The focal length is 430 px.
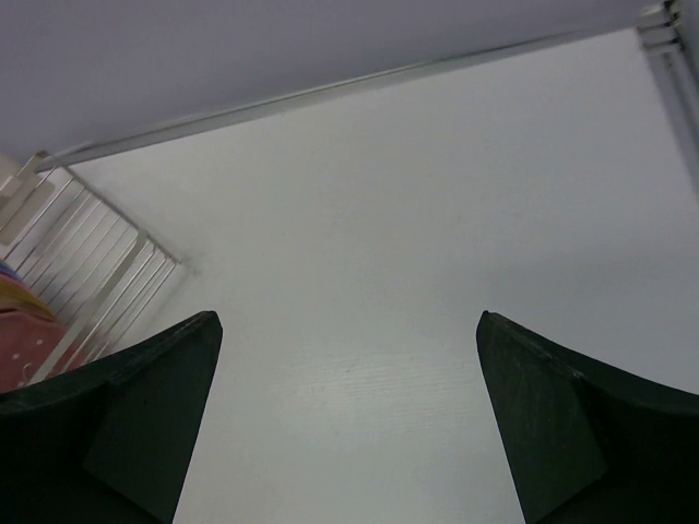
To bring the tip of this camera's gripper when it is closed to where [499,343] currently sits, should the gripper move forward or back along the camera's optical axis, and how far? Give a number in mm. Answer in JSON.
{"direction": "back", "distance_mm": 24}

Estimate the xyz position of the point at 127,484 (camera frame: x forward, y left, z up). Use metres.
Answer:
(0.089, 0.045, -0.047)

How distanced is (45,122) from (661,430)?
95.3 cm

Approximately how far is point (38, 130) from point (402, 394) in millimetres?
802

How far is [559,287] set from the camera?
45.0 cm

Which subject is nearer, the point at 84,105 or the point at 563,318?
the point at 563,318

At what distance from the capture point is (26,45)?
60.6 centimetres

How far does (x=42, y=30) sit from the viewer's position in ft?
1.910

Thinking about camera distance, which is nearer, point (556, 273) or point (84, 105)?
point (556, 273)

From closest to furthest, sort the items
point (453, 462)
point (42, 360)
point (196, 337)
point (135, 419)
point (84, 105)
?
1. point (135, 419)
2. point (196, 337)
3. point (453, 462)
4. point (42, 360)
5. point (84, 105)

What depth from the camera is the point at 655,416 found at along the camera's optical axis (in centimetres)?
6.1

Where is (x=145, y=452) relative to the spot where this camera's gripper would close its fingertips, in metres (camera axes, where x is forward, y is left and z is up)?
(-0.053, 0.045, -0.023)

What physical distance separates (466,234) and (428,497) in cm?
28.3

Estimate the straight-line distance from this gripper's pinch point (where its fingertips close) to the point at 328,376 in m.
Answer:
0.366

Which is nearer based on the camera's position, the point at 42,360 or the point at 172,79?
the point at 42,360

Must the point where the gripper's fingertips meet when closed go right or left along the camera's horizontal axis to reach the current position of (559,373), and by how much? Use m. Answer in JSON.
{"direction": "right", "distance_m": 0.045}

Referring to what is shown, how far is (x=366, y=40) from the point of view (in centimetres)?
60.0

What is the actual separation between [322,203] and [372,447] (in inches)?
12.24

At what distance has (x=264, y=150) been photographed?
657mm

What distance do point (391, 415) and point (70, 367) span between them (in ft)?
1.542

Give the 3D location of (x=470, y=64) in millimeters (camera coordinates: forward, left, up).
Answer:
(599, -175, 274)

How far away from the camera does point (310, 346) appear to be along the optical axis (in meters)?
0.517

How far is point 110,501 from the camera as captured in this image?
0.272 ft

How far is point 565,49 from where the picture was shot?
55.5 cm

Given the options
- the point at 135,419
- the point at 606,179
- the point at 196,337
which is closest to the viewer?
the point at 135,419

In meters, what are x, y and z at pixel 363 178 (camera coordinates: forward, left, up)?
(0.580, -0.024, 0.110)

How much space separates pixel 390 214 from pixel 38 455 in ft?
1.643
